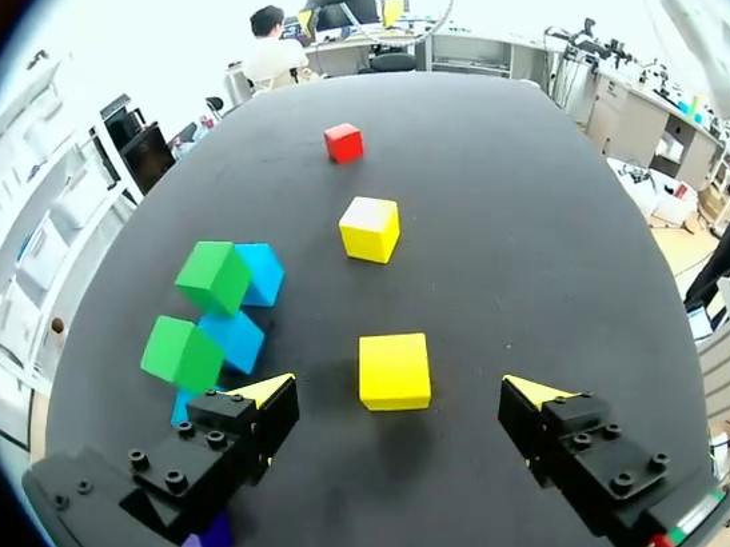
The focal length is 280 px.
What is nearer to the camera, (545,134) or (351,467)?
(351,467)

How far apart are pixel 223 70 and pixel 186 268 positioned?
115.01 inches

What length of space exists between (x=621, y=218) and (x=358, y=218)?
0.25 m

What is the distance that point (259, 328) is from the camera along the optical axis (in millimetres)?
175

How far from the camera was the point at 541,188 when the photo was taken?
0.22 metres

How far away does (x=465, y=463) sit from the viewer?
0.359 feet

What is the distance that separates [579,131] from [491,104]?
0.488 ft

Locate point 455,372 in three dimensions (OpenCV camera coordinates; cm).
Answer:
(4.8, 5.4, 14.0)

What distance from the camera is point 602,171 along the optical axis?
232 mm

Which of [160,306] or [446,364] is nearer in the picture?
[446,364]

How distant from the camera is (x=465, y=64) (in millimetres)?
1796

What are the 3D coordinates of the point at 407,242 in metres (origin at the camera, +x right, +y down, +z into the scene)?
(0.031, -0.023, 0.201)

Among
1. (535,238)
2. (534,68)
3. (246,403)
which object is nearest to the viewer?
(246,403)

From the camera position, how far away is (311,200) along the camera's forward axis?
0.25m

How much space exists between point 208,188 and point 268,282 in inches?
8.59

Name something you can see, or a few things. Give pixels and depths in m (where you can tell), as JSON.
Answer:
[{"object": "green cubes", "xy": [214, 278], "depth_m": 0.127}, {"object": "purple cube", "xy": [208, 535]}]

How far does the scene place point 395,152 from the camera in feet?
0.92

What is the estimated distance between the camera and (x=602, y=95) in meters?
1.02
